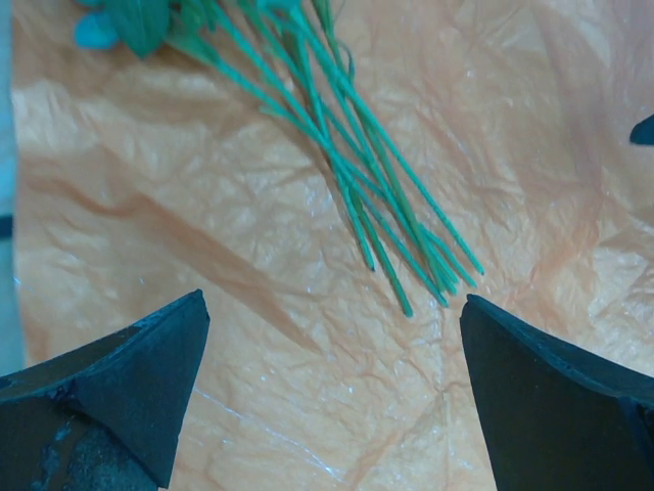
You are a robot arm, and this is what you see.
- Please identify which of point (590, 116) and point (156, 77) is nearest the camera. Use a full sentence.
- For point (590, 116) versus point (156, 77), closer to the camera is point (156, 77).
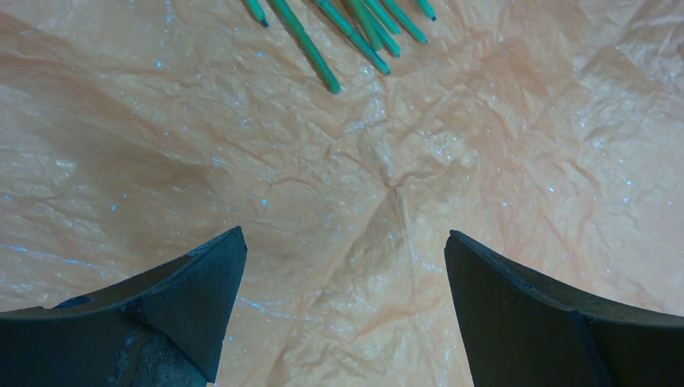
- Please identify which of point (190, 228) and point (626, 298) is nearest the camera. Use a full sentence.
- For point (190, 228) versus point (626, 298), closer to the camera is point (190, 228).
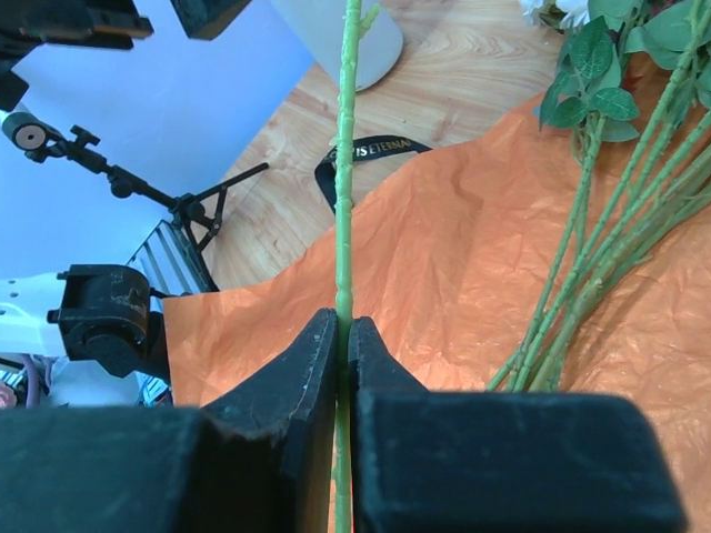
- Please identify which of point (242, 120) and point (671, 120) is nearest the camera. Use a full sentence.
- For point (242, 120) versus point (671, 120), closer to the camera is point (671, 120).
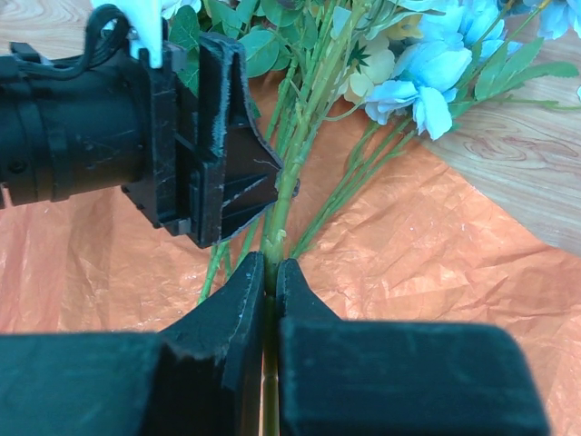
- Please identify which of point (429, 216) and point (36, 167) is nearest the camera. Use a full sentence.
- For point (429, 216) versus point (36, 167), closer to the camera is point (36, 167).
